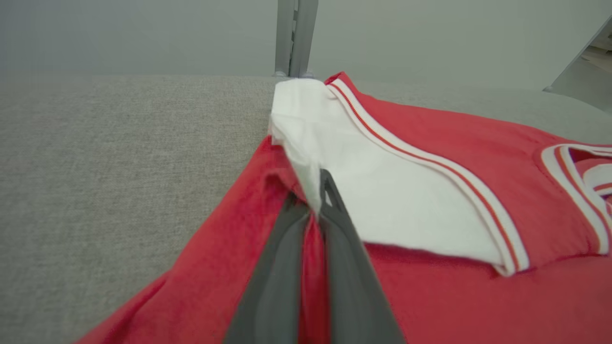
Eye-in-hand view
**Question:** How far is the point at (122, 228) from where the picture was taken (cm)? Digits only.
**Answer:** 10

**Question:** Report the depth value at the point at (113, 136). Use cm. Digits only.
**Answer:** 14

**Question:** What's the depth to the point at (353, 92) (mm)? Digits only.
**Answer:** 187

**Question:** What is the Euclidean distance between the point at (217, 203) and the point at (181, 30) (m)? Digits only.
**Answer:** 0.43

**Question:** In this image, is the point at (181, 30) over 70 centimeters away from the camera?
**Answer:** No

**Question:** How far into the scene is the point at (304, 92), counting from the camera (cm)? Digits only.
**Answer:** 16

